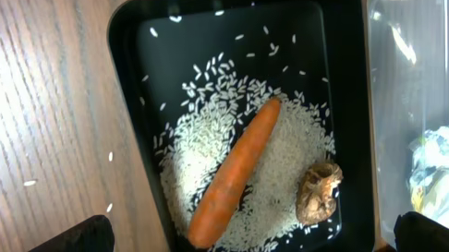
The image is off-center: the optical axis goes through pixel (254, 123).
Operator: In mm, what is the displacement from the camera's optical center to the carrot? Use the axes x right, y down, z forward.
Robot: (-28, 62, 235)
